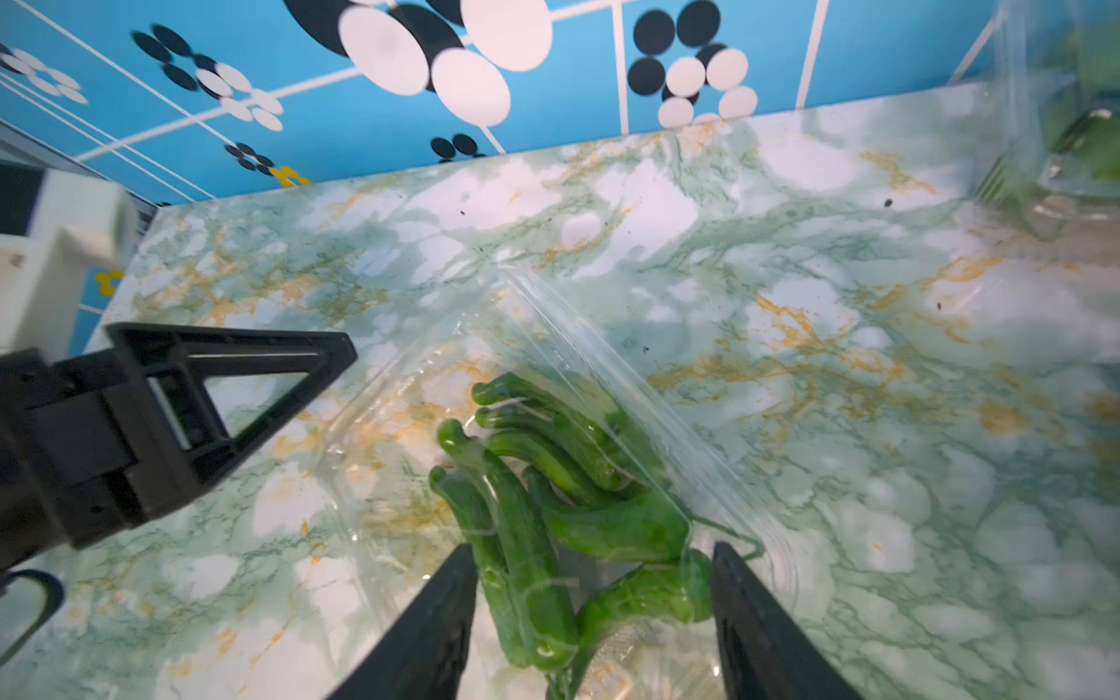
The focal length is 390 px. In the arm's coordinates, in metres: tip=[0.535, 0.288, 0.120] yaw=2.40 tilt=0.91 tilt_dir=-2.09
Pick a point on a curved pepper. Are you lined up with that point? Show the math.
Curved pepper: pixel (585, 528)
Spot straight below the gripper: (623, 553)
Error right in the image ≈ -0.015 m
Error up in the image ≈ 0.007 m
Image right, in the arm's axes = (cos(yaw), sin(yaw)) = (cos(2.40), sin(2.40)) = (-0.737, 0.675)
Image up, in the arm's axes = (-sin(yaw), cos(yaw)) = (-0.675, -0.737)
Move = error right * image right + error up * image up = -0.015 * (-0.737, 0.675) + 0.007 * (-0.675, -0.737) = (0.006, -0.015) m
Target = tip + move = (0.535, 0.288) + (0.006, -0.015) = (0.541, 0.273) m
Length of the move = sqrt(0.006^2 + (-0.015)^2) = 0.016 m
Lined up (within 0.02 m)? 0.016 < 0.02, so yes
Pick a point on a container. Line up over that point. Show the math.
Container: pixel (507, 326)
Spot straight below the gripper: (623, 553)
Error right in the image ≈ -0.077 m
Error up in the image ≈ 0.115 m
Image right, in the arm's axes = (cos(yaw), sin(yaw)) = (cos(2.40), sin(2.40)) = (-0.737, 0.675)
Image up, in the arm's axes = (-sin(yaw), cos(yaw)) = (-0.675, -0.737)
Move = error right * image right + error up * image up = -0.077 * (-0.737, 0.675) + 0.115 * (-0.675, -0.737) = (-0.021, -0.137) m
Target = tip + move = (0.535, 0.288) + (-0.021, -0.137) = (0.514, 0.151) m
Length of the move = sqrt((-0.021)^2 + (-0.137)^2) = 0.139 m
Lined up before moving (within 0.02 m)? 0.139 >= 0.02, so no
